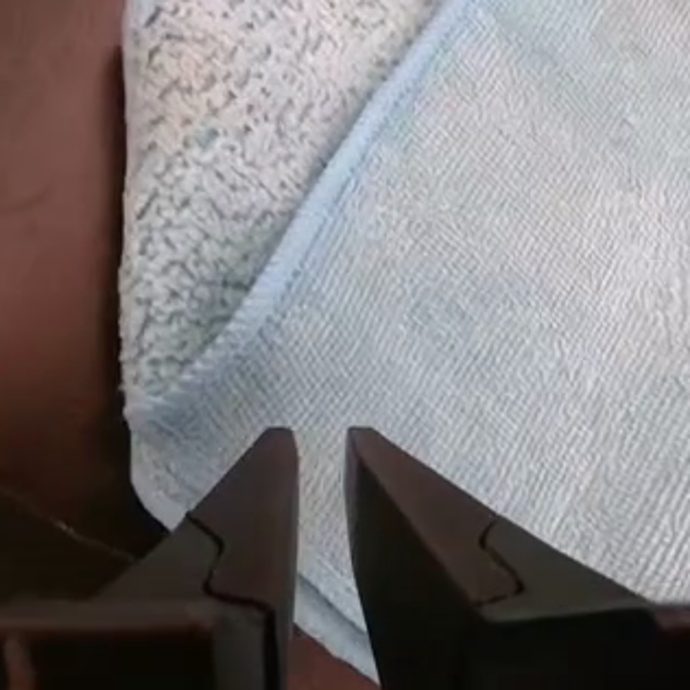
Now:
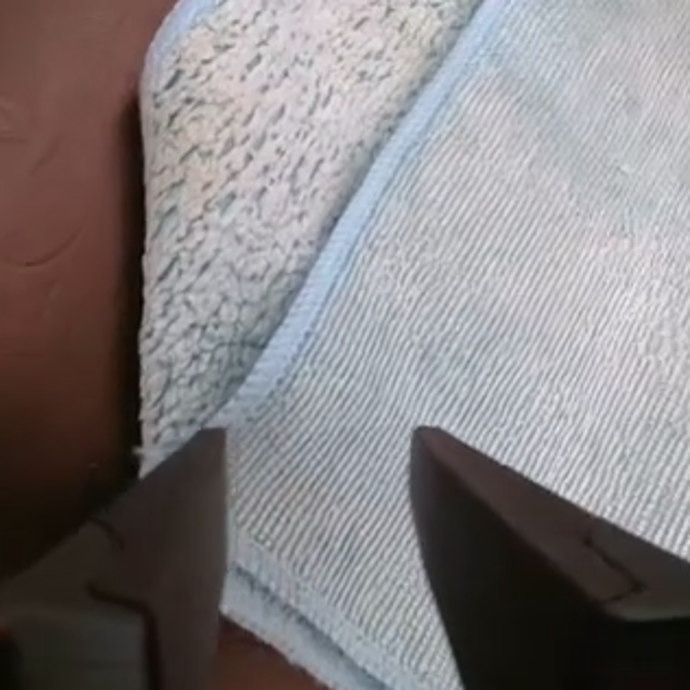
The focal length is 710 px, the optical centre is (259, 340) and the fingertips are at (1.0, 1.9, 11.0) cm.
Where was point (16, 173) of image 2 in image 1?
out of view
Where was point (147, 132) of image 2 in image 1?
[128, 72]
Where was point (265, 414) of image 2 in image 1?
[253, 352]
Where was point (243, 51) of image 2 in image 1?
out of view
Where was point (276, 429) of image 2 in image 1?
[264, 368]
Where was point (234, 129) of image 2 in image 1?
[215, 66]
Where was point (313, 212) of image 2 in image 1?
[300, 156]
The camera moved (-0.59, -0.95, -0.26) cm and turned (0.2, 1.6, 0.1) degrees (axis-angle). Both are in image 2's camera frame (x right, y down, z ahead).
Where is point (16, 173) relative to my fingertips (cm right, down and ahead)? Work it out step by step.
Match in image 1: out of view, so can't triangulate
Estimated depth ≈ 12.2 cm
Right of the camera = (x − centre x) × depth / focal length = (16 − 259) × 12.2 / 710 = -4.2 cm
Down from the camera = (y − centre y) × depth / focal length = (173 − 340) × 12.2 / 710 = -2.9 cm
From the fingertips = (right, down, depth) − fingertips = (-4.2, -2.9, 12.2) − (1.0, 1.9, 11.0) = (-5.2, -4.8, 1.2) cm
If I closed now, would that point be between the fingertips? no
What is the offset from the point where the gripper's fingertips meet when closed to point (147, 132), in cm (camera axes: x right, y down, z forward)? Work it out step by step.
Match in image 1: (128, 72)
Lens distortion: small
Corrected for the turn = (128, 72) rotated by (-0.2, -1.6, -0.1) degrees = (107, 74)
Parallax in y = 74 − 132 = -58 px
Pixels from centre = 74 − 340 = -266 px
Depth = (focal length × move down − pixels from centre × move ahead) / parallax = (710 × (-0.95) − (-266) × (-0.26)) / (-58) = (-674.5 − 69.16) / (-58) = -743.66 / (-58) = 12.8 cm
Right of the camera = (x − centre x) × depth / focal length = (147 − 259) × 12.8 / 710 = -2.0 cm
Down from the camera = (y − centre y) × depth / focal length = (132 − 340) × 12.8 / 710 = -3.7 cm
From the fingertips = (right, down, depth) − fingertips = (-2.0, -3.7, 12.8) − (1.0, 1.9, 11.0) = (-3.0, -5.6, 1.8) cm
If I closed now, would that point be between the fingertips? no
